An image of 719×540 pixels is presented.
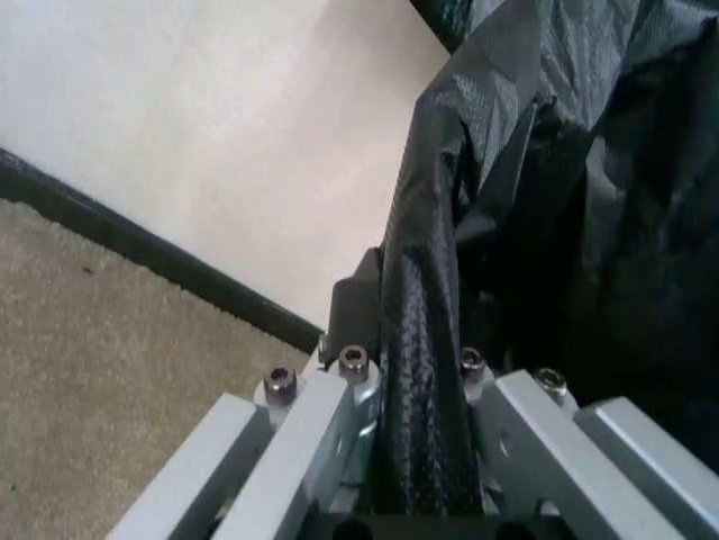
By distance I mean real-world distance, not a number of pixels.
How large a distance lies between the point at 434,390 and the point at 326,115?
291mm

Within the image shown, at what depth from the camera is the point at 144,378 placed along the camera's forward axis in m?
0.410

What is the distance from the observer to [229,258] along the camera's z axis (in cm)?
45.9

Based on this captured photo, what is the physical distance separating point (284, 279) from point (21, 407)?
27.8 centimetres

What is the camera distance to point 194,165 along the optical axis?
37.0 cm

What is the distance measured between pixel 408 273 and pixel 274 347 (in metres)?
0.482

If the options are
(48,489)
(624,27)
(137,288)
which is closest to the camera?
(624,27)

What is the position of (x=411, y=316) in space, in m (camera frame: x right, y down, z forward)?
(0.014, 0.009, 0.094)

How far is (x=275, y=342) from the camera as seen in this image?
0.558 m

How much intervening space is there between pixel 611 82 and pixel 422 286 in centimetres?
12.7

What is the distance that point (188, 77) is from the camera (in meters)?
0.312

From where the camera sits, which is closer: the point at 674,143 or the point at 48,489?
the point at 674,143

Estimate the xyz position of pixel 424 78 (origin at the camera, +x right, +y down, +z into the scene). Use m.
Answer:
(0.060, -0.130, 0.324)

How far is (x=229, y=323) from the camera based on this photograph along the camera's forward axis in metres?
0.511

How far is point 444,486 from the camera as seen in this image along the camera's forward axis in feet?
0.252

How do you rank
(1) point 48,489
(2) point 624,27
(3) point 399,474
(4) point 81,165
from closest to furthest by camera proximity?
(3) point 399,474 → (2) point 624,27 → (1) point 48,489 → (4) point 81,165

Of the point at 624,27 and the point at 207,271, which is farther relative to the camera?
the point at 207,271

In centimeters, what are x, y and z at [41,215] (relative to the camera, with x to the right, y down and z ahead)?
(-34.4, -4.6, 39.1)

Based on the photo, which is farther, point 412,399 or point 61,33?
point 61,33

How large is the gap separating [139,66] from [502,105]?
30.5cm

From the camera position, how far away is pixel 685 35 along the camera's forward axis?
156 millimetres

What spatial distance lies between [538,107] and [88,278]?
0.459 m

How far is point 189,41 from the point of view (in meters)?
0.293
